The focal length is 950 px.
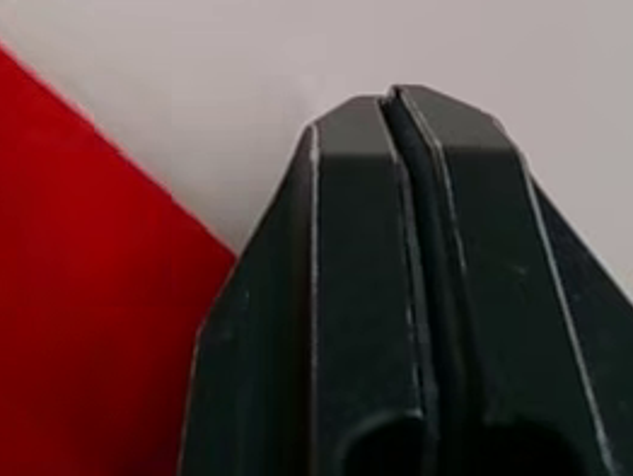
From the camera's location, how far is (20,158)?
3.85 inches

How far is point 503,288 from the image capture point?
2.47 inches

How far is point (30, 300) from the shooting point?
90mm

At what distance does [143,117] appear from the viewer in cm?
10.7

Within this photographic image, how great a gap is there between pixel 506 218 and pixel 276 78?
53 mm

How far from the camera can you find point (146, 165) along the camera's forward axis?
0.336 feet

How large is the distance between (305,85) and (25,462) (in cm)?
5.3

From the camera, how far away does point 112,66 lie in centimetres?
11.0

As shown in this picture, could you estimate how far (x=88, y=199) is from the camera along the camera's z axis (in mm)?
97

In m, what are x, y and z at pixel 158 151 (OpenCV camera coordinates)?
(-0.017, -0.010, 0.104)

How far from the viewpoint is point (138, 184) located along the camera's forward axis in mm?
99

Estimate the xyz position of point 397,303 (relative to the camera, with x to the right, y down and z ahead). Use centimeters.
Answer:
(0.5, 0.4, 6.2)

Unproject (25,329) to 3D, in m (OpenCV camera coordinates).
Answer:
(-0.027, 0.008, 0.089)

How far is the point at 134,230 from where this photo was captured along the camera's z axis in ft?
0.314

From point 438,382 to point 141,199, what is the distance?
0.047 meters
